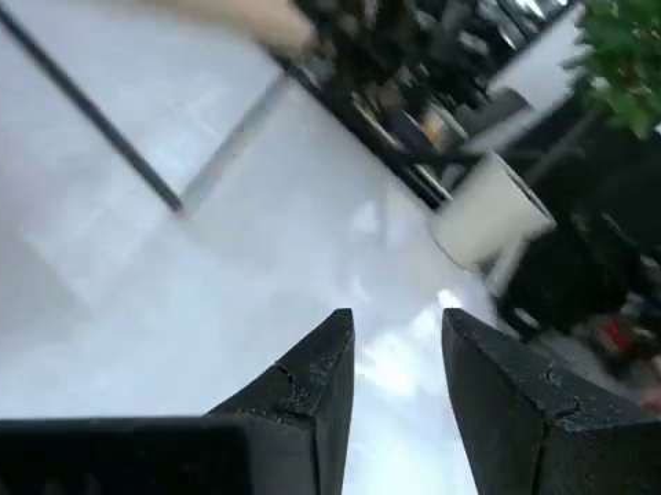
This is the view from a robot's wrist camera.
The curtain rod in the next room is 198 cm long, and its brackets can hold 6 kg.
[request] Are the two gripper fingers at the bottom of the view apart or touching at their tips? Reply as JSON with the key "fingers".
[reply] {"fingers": "apart"}
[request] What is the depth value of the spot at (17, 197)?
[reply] about 0.271 m
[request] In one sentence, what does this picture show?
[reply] A blurry, tilted view past two dark gripper fingers shows a shiny pale floor or surface, with a white cylindrical object, some green leaves and dark clutter toward the right.
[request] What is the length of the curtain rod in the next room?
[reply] The curtain rod is 198 cm long.
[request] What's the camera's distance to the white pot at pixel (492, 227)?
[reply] about 0.646 m
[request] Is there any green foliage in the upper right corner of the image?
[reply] Yes, green leaves can be seen in the upper right corner.
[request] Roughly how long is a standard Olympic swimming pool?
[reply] 50 metres
